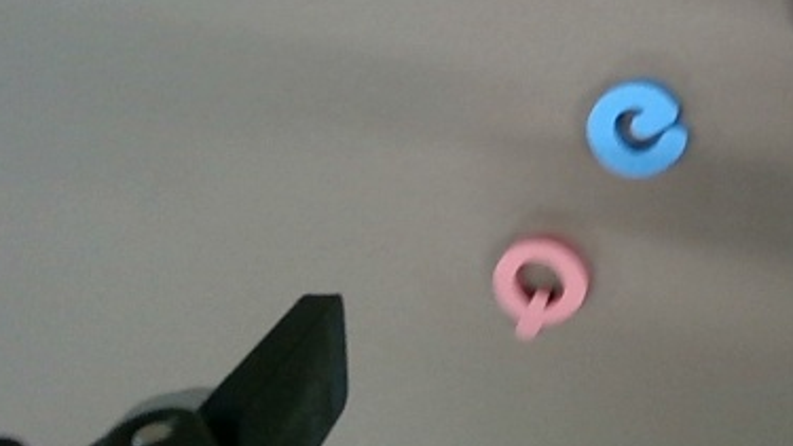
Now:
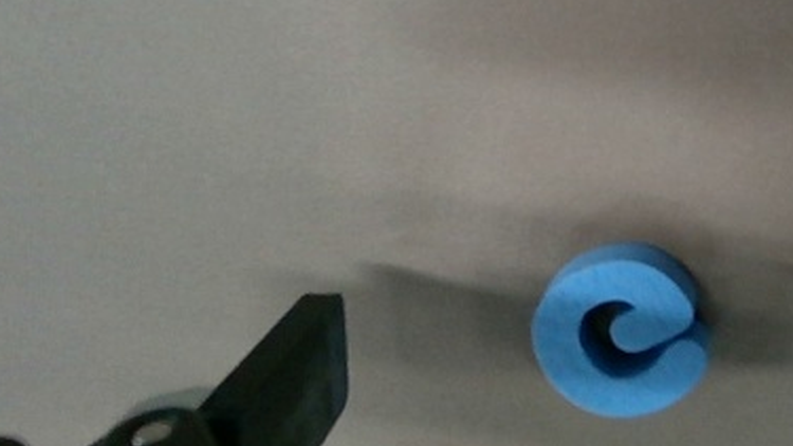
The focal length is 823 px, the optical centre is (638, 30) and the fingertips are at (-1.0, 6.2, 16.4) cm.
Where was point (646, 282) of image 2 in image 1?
[650, 96]
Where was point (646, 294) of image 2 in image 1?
[650, 103]
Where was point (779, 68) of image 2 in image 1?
out of view
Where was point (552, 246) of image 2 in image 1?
[595, 81]
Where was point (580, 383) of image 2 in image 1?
[616, 159]
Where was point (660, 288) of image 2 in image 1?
[658, 99]
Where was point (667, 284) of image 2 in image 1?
[662, 97]
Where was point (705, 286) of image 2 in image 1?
[683, 99]
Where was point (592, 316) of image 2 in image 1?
[621, 118]
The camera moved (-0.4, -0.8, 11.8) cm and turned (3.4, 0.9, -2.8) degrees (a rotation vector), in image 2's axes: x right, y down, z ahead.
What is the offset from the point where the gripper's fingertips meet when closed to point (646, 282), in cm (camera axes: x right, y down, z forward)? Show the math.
Same point in image 1: (650, 96)
Lens distortion: small
Without the rotation = (650, 96) rotated by (-3.4, -0.9, 2.8) degrees = (633, 146)
Shift in y = 146 - 282 = -136 px
Pixels from centre = 146 - 30 = 116 px
Depth = (focal length * move down - pixels from centre * move ahead) / shift = (823 * (-0.8) - 116 * 11.8) / (-136) = (-658.4 - 1368.8) / (-136) = -2027.2 / (-136) = 14.9 cm
Right of the camera = (x - centre x) * depth / focal length = (646 - 638) * 14.9 / 823 = 0.1 cm
Down from the camera = (y - centre y) * depth / focal length = (282 - 30) * 14.9 / 823 = 4.6 cm
Offset = (right, down, depth) - fingertips = (0.1, 4.6, 14.9) - (-1.0, 6.2, 16.4) = (1.1, -1.6, -1.5) cm
Would the fingertips close on that exact spot? maybe
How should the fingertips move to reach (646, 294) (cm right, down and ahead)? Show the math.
Same point in image 1: (650, 103)
Lens distortion: small
Without the rotation = (650, 103) rotated by (-3.4, -0.9, 2.8) degrees = (632, 153)
Shift in y = 153 - 294 = -141 px
Pixels from centre = 153 - 30 = 123 px
Depth = (focal length * move down - pixels from centre * move ahead) / shift = (823 * (-0.8) - 123 * 11.8) / (-141) = (-658.4 - 1451.4) / (-141) = -2109.8 / (-141) = 15.0 cm
Right of the camera = (x - centre x) * depth / focal length = (646 - 638) * 15.0 / 823 = 0.1 cm
Down from the camera = (y - centre y) * depth / focal length = (294 - 30) * 15.0 / 823 = 4.8 cm
Offset = (right, down, depth) - fingertips = (0.1, 4.8, 15.0) - (-1.0, 6.2, 16.4) = (1.1, -1.4, -1.4) cm
Would the fingertips close on that exact spot? maybe
